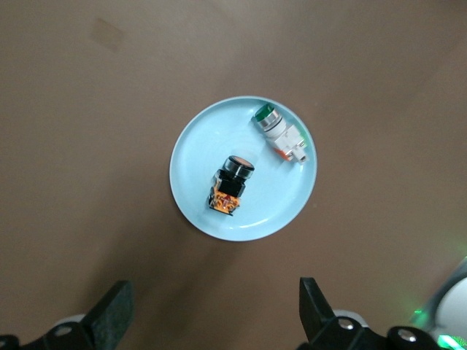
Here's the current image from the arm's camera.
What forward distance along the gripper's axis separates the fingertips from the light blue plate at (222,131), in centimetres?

18.9 centimetres.

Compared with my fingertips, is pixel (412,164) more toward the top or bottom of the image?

Top.

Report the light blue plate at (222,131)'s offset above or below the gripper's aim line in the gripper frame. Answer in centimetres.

Up: 10.3 centimetres.

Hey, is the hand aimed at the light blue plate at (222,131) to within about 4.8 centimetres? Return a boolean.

False

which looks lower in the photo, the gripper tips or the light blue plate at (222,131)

The gripper tips.

